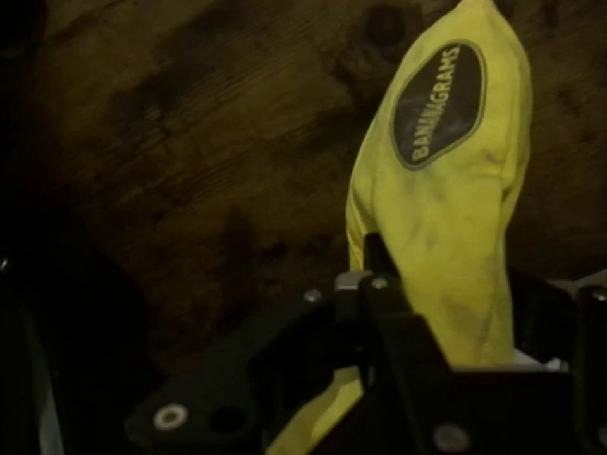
**Question:** What is the distance between the camera and point (177, 282), in mm?
**Answer:** 348 millimeters

**Question:** Need depth of point (202, 230) from the camera. Give it in mm.
**Answer:** 334 millimeters

**Question:** Need the camera-distance difference: point (69, 104) minus point (205, 413). Give it in mm.
**Answer:** 229 millimeters

